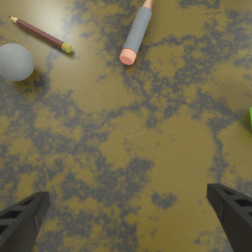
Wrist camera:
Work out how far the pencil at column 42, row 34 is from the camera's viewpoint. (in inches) The depth is 11.5in.
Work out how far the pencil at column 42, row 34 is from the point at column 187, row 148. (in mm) Approximately 216mm.
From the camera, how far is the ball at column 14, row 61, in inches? The camera is 9.8in from the ball at column 14, row 61.
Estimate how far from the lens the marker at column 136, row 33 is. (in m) 0.272m from the camera.
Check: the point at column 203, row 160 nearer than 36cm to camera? yes
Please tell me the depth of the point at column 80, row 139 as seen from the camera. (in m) It's 0.252m away.
